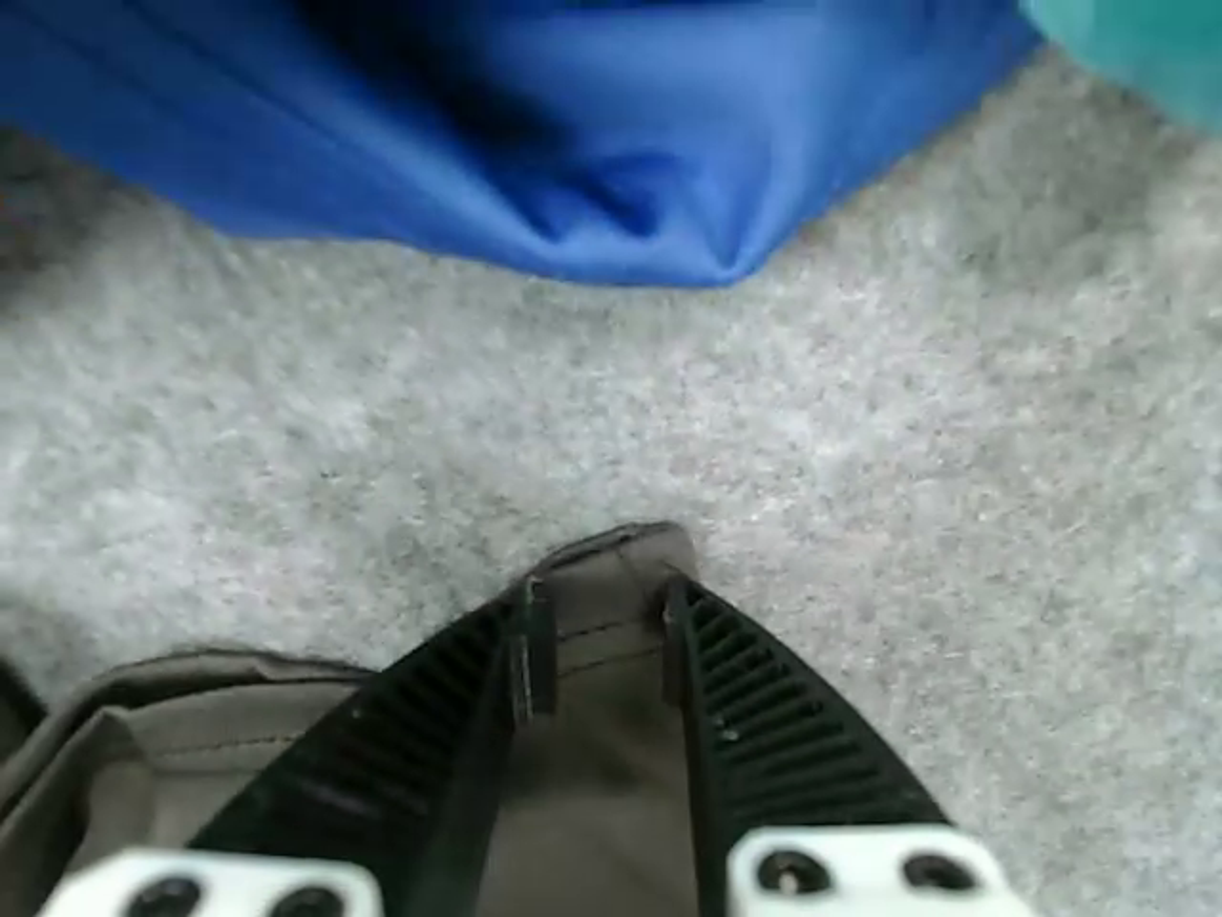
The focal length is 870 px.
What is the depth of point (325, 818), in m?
0.08
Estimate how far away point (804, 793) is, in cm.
8.4
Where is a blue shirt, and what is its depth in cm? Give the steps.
Pixel: (575, 134)
Endpoints: (52, 143), (919, 143)
Apparent size = 919 − 52 = 867 px
True size ≈ 9.0 cm
Distance from the camera = focal length × true size ÷ apparent size = 870 × 9.0 ÷ 867 = 9.0 cm
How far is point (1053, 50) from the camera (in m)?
0.11
